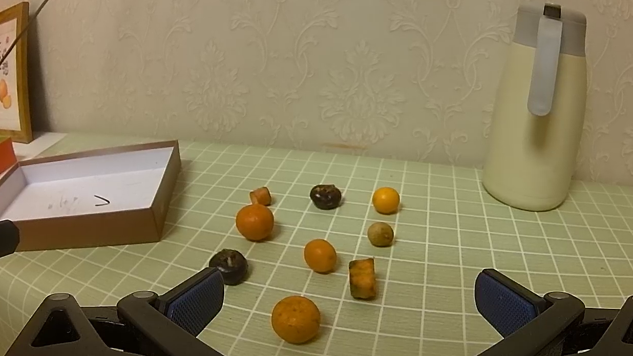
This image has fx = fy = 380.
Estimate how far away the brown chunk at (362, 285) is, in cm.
36.1
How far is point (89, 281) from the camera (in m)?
0.34
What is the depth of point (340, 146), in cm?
65.4
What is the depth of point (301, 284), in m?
0.37
